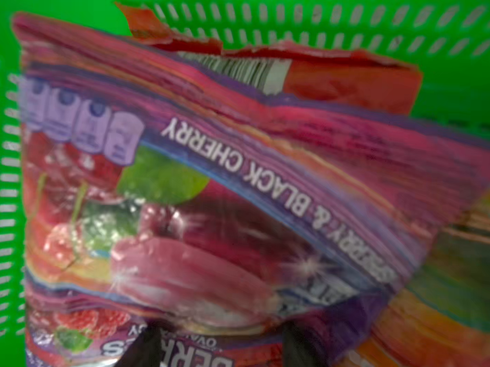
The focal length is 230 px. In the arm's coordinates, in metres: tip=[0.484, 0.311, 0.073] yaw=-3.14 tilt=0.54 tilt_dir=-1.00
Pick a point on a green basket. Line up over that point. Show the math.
Green basket: at (484, 49)
Spot straight below the gripper: (223, 339)
Error right in the image ≈ 0.091 m
Error up in the image ≈ 0.104 m
Image right, in the arm's axes = (cos(yaw), sin(yaw)) = (cos(-3.14), sin(-3.14)) = (-1.000, -0.002)
Image up, in the arm's axes = (-sin(yaw), cos(yaw)) = (0.002, -1.000)
Move = error right × image right + error up × image up = 0.091 × (-1.000, -0.002) + 0.104 × (0.002, -1.000) = (-0.091, -0.104) m
Goal = tip + move = (0.484, 0.311) + (-0.091, -0.104) = (0.393, 0.207) m
Distance to move = √((-0.091)² + (-0.104)²) = 0.138 m
Lined up to begin with (within 0.02 m)? 0.138 ≥ 0.02, so no
